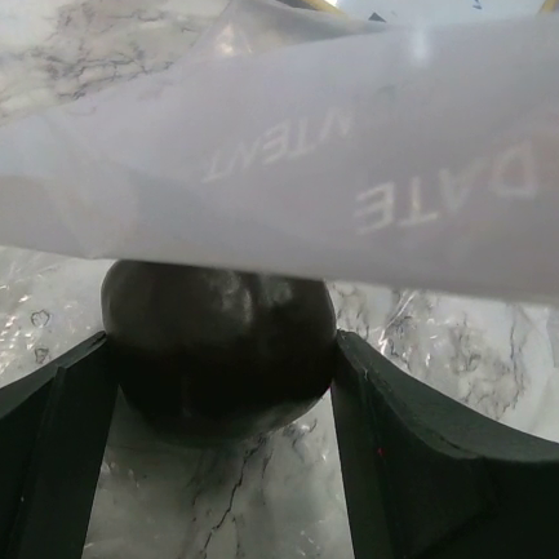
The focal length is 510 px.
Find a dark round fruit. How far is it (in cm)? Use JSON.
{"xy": [223, 353], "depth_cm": 11.4}
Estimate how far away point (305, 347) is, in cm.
12.2
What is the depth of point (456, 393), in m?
0.21
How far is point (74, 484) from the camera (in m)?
0.11
